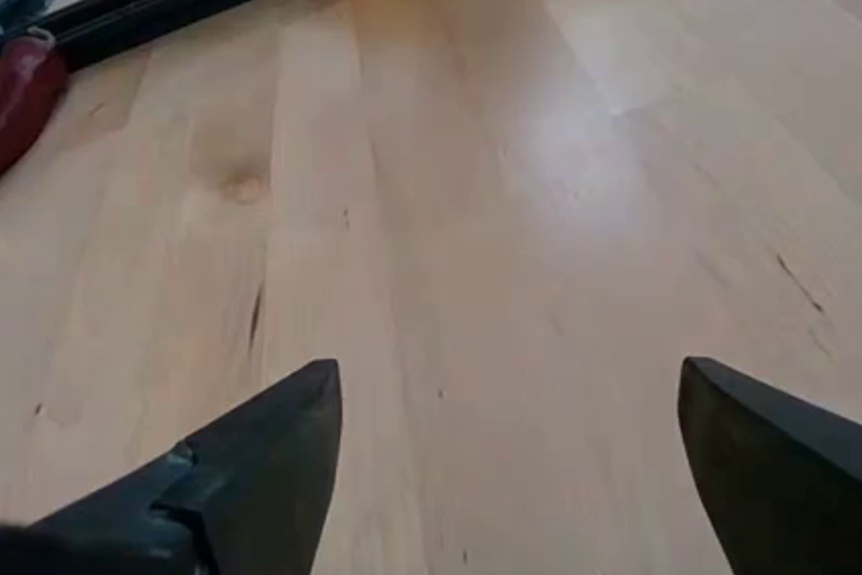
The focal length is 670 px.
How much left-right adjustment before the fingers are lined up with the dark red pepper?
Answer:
25.7 centimetres to the left.
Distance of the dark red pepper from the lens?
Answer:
About 38.3 centimetres.
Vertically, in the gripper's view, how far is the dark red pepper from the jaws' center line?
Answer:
2.4 centimetres up.
